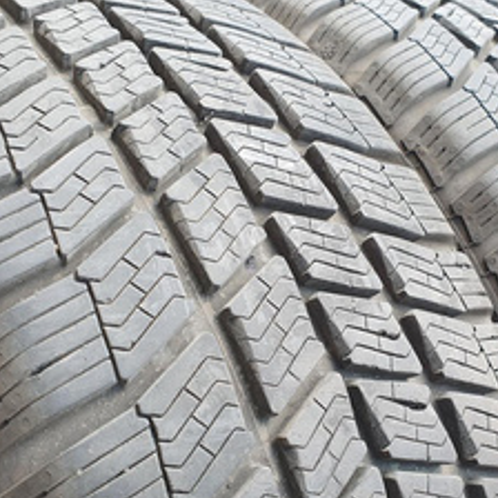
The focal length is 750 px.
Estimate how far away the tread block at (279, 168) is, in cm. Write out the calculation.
Edges: (209, 122), (335, 211)
True size: about 5.2 cm
Size in the image = sqrt((335 - 209)^2 + (211 - 122)^2) = 154 px
Depth = focal length * true size / size in the image = 750 * 5.2 / 154 = 25.3 cm
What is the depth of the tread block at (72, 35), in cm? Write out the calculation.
Edges: (44, 47), (103, 14)
True size: about 2.4 cm
Size in the image = sqrt((103 - 44)^2 + (47 - 14)^2) = 68 px
Depth = focal length * true size / size in the image = 750 * 2.4 / 68 = 26.5 cm
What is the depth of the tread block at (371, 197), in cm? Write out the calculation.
Edges: (308, 148), (453, 237)
True size: about 6.4 cm
Size in the image = sqrt((453 - 308)^2 + (237 - 148)^2) = 170 px
Depth = focal length * true size / size in the image = 750 * 6.4 / 170 = 28.2 cm
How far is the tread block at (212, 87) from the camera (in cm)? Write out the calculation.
Edges: (151, 51), (275, 123)
True size: about 5.0 cm
Size in the image = sqrt((275 - 151)^2 + (123 - 51)^2) = 143 px
Depth = focal length * true size / size in the image = 750 * 5.0 / 143 = 26.2 cm
